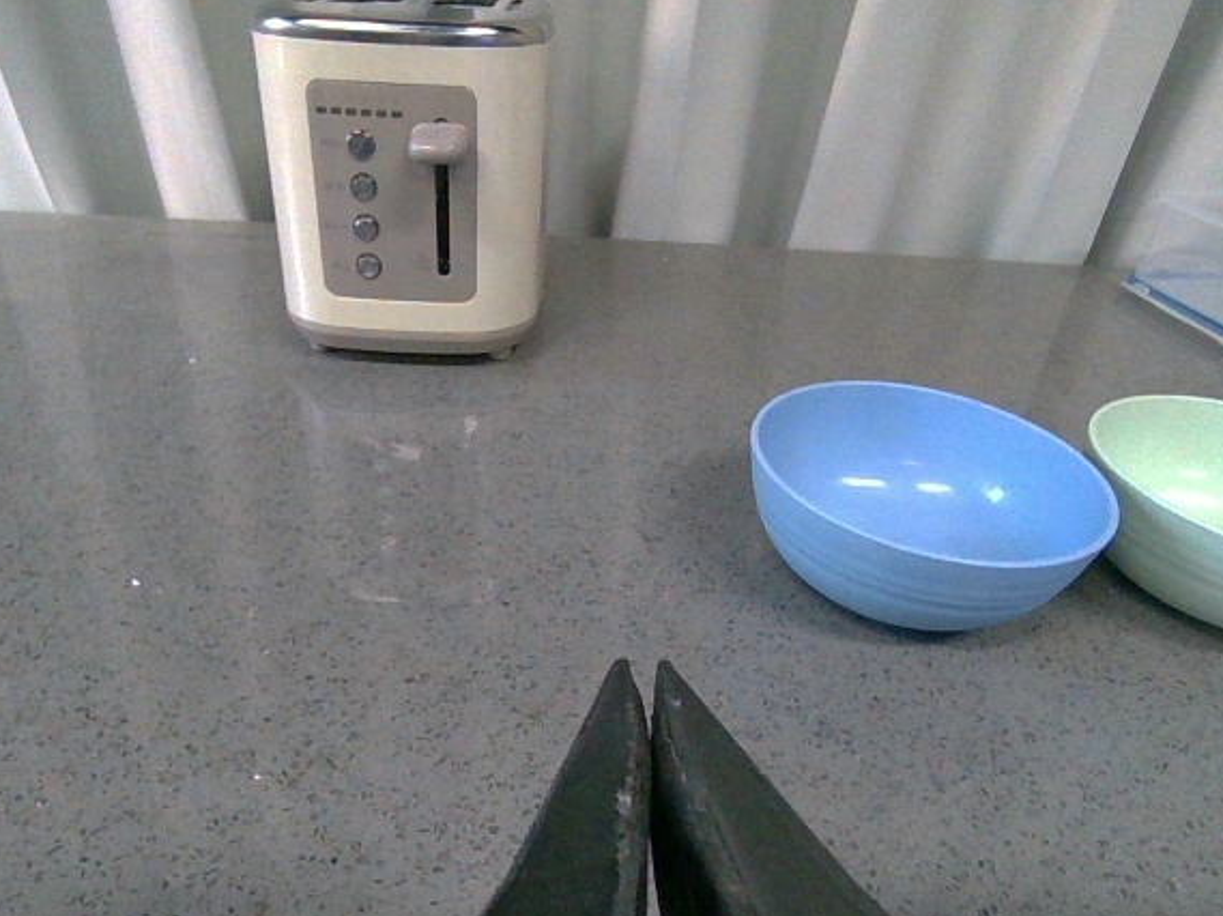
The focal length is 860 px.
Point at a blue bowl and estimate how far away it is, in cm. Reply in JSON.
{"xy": [921, 504], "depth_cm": 37.5}
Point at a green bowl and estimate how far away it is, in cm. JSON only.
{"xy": [1163, 450], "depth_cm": 39.1}
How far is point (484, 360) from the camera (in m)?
0.523
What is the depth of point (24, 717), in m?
0.275
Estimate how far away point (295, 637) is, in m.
0.312
